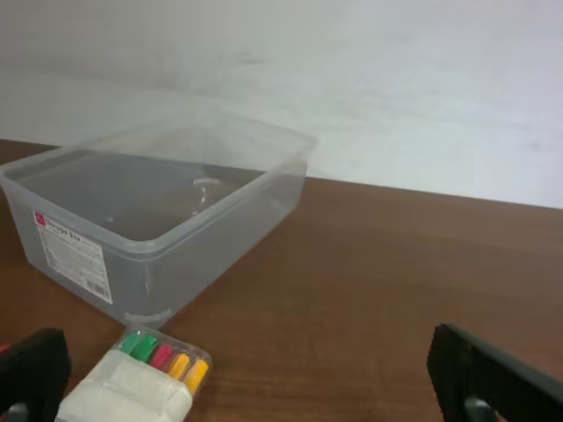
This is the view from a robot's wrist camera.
Compared with the jaws, the container seen at x=146, y=204 is off to the left.
The straight-line distance between the gripper tips and the white label is 241 millimeters.
Measured from the camera, the container seen at x=146, y=204 is 493 millimeters away.
